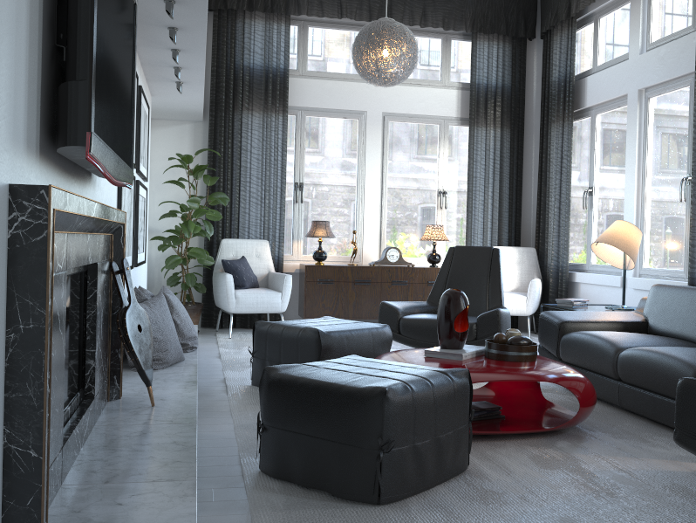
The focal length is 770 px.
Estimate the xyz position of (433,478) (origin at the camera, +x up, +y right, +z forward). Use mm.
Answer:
(-729, 289, 2595)

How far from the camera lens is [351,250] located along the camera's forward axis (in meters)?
7.46

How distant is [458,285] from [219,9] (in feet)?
11.8

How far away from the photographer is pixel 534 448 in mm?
3106

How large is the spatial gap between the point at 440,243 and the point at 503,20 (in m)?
2.25

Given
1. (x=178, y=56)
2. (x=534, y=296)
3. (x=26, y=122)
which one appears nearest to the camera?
(x=26, y=122)

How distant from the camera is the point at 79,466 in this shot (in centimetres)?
226

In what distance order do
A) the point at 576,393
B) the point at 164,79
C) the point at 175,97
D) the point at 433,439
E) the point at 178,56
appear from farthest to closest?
the point at 175,97
the point at 164,79
the point at 178,56
the point at 576,393
the point at 433,439

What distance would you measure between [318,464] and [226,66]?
5251 millimetres

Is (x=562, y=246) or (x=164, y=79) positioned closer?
(x=164, y=79)

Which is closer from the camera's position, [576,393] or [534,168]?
[576,393]

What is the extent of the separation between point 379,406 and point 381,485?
242mm

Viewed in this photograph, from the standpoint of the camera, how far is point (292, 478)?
8.51ft

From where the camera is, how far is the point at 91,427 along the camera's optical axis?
2660mm

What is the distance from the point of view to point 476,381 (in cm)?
317

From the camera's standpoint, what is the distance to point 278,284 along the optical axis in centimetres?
666

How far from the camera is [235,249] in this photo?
692cm

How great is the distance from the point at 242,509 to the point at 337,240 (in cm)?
515

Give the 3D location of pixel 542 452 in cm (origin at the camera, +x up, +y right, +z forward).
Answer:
(-75, 77, 304)

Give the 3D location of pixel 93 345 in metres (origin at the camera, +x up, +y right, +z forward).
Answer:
(-0.29, -0.89, 2.73)

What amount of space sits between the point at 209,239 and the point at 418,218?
6.86 feet

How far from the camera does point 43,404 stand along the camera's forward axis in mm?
1593

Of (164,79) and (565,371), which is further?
(164,79)
